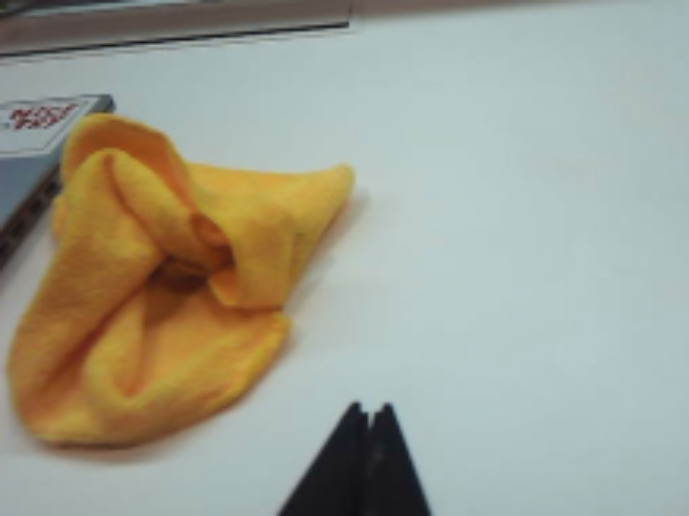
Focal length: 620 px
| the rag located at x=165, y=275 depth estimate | 306 millimeters |
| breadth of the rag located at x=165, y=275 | 104 millimeters |
